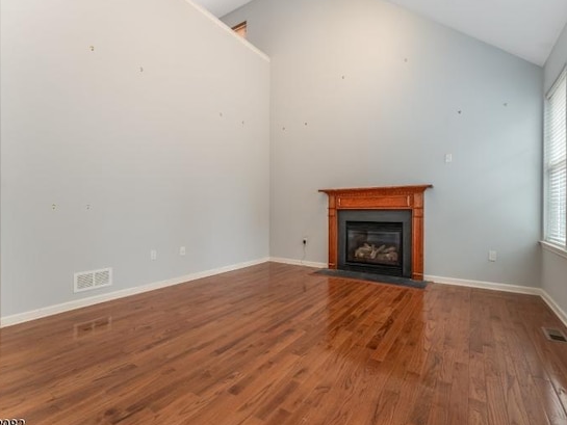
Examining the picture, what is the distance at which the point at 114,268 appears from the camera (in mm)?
3315

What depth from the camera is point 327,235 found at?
4805mm

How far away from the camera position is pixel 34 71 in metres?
2.75

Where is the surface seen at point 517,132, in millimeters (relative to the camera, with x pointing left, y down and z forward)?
(-2819, -963, 3352)

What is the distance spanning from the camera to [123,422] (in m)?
1.39

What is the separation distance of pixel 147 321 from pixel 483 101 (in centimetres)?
448

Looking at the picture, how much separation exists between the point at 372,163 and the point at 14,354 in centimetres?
426

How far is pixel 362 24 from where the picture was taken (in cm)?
445

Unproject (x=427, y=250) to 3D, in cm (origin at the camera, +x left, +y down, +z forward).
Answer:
(-198, 53, 393)

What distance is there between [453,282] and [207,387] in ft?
11.1

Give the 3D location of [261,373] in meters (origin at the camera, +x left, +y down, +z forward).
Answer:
(0.12, 0.96, 1.77)

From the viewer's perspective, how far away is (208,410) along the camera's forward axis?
1.45m

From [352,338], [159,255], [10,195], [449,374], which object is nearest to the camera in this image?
[449,374]

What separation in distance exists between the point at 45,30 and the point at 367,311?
394 cm

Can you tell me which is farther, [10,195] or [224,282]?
[224,282]

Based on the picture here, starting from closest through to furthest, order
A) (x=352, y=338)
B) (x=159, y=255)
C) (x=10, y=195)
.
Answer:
(x=352, y=338)
(x=10, y=195)
(x=159, y=255)

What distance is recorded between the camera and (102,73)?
3183 mm

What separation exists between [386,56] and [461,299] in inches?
137

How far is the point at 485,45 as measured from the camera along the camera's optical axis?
11.6 feet

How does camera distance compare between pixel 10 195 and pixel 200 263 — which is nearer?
pixel 10 195

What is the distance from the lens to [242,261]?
4.95 m

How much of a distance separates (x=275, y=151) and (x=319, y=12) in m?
2.43

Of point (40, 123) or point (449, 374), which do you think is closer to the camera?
point (449, 374)
